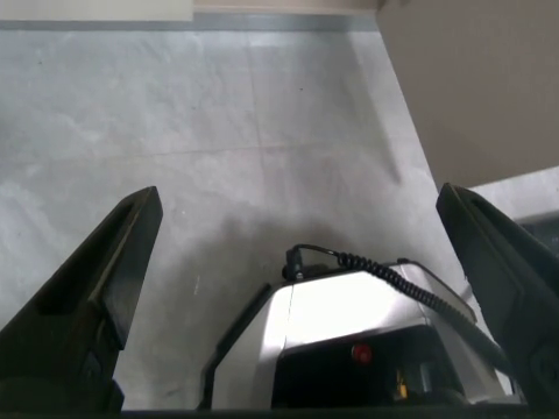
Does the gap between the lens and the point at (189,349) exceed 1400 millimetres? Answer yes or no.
no
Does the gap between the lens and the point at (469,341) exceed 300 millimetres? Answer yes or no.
yes
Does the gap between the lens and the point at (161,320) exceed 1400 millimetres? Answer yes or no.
no
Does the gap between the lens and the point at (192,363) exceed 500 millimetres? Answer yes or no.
yes
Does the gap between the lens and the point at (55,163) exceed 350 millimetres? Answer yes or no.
yes
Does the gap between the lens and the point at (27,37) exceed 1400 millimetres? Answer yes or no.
no
